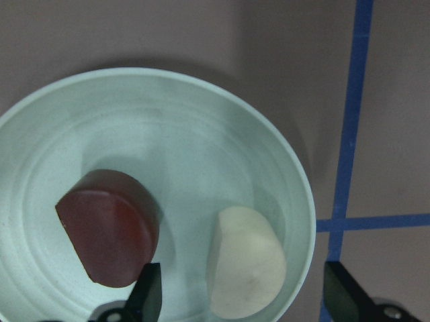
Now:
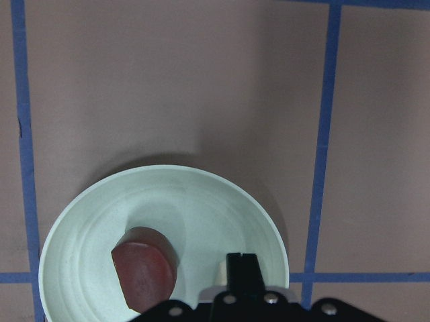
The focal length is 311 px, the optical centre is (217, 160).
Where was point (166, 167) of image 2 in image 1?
[125, 72]
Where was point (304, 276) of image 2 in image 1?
[333, 223]
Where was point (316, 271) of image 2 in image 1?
[348, 216]
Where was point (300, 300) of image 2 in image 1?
[327, 254]
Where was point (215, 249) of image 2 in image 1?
[211, 195]
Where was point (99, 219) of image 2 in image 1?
[41, 163]
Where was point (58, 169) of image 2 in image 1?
out of view
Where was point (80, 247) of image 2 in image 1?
[21, 203]
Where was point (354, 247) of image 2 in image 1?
[400, 182]
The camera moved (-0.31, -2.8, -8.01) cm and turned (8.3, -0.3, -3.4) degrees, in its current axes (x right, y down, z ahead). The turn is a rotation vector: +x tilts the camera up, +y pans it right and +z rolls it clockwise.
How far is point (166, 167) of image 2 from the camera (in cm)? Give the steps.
Same point in image 1: (125, 72)
Lens distortion: small
Without the rotation = (125, 72) rotated by (-8.3, 0.3, 3.4) degrees = (133, 114)
Parallax in y = 114 - 167 = -53 px
Pixels from centre = 114 - 160 = -46 px
Depth = (focal length * move down - pixels from centre * move ahead) / parallax = (311 * (-2.8) - (-46) * (-8.01)) / (-53) = (-870.8 - 368.46) / (-53) = -1239.26 / (-53) = 23.4 cm
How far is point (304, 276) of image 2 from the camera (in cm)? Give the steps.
Same point in image 1: (333, 223)
Lens distortion: small
Without the rotation = (333, 223) rotated by (-8.3, 0.3, 3.4) degrees = (334, 279)
Parallax in x = 334 - 304 = 30 px
Pixels from centre = 334 - 217 = 117 px
Depth = (focal length * move right - pixels from centre * move ahead) / parallax = (311 * (-0.31) - 117 * (-8.01)) / 30 = (-96.41 - (-937.17)) / 30 = 840.76 / 30 = 28.0 cm
